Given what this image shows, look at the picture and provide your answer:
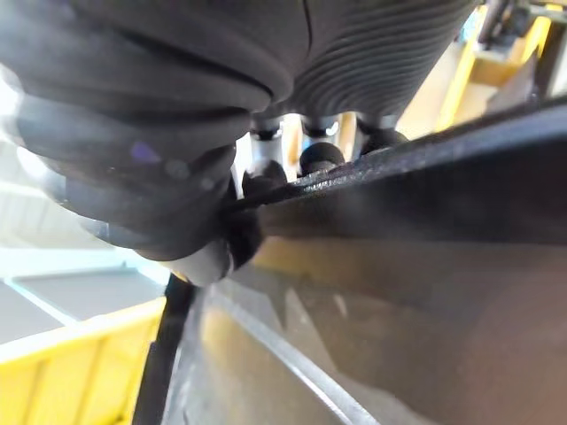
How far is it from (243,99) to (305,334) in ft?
0.218

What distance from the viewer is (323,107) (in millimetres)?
84

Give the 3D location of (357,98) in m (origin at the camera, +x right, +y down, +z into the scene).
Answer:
(0.025, -0.038, 0.082)

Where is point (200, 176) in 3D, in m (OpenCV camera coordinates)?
(-0.018, -0.011, 0.064)

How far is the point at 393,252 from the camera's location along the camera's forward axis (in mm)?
60

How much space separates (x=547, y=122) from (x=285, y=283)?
69 millimetres

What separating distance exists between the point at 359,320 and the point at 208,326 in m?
0.080

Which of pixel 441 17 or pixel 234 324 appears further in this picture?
pixel 234 324

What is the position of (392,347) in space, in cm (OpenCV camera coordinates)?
(2.6, 2.8, 6.1)

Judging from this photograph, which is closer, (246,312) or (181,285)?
(246,312)

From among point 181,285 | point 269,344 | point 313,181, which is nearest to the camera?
point 313,181

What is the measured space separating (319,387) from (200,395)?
8.0 centimetres

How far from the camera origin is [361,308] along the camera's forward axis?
6.7 centimetres

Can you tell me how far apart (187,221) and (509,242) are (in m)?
0.068

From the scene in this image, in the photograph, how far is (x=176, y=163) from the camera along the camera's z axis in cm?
5.6

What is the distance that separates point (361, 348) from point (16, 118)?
0.083 m

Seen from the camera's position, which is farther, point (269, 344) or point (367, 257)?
point (269, 344)

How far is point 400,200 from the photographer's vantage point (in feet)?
0.178

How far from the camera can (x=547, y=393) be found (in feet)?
0.134

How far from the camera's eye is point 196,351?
13.3 centimetres

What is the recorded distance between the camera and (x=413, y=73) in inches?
2.90

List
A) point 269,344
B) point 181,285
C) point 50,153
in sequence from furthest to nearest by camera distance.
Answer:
point 181,285, point 269,344, point 50,153

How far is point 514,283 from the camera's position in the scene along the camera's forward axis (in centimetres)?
4.5
